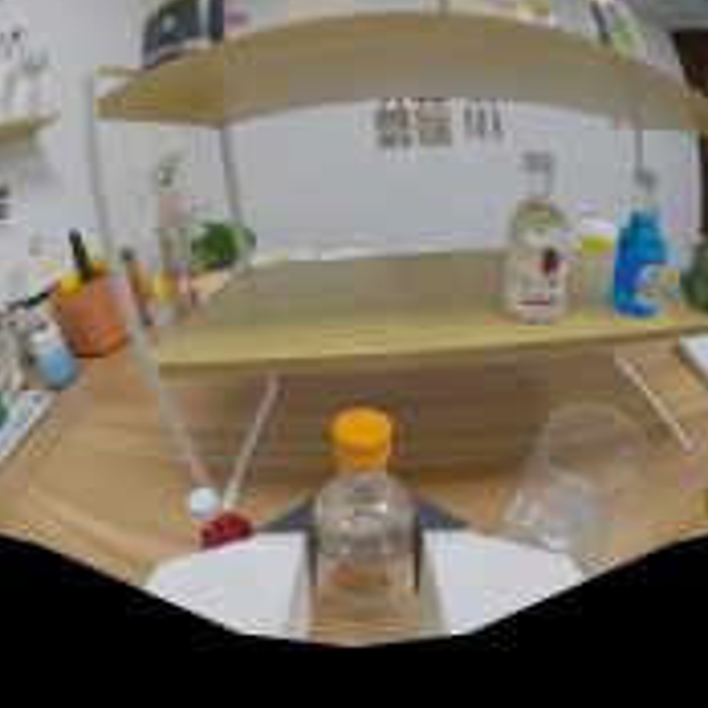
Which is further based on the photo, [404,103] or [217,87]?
[404,103]

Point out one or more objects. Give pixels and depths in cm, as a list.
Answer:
- yellow-capped bottle (364, 510): 10.2 cm

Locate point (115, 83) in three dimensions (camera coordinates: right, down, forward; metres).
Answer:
(-0.900, -0.985, 0.773)

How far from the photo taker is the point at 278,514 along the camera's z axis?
27.6 cm

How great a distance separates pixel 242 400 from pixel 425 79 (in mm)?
395

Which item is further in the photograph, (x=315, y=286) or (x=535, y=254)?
(x=315, y=286)

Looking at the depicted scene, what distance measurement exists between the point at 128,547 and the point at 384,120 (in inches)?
78.61

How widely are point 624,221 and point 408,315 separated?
2455 mm

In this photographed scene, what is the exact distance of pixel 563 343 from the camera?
0.173 meters

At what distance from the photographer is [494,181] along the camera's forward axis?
1.714 meters

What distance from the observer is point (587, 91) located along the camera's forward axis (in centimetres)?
16.4

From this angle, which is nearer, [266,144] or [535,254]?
[535,254]

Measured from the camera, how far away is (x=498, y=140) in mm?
1590

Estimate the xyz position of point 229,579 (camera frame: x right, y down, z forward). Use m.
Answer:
(-0.029, 0.055, 0.068)

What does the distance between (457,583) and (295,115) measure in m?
2.065

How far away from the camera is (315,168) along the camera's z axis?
1.750 meters

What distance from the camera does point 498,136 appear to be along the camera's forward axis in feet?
5.177

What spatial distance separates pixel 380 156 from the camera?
169.9cm
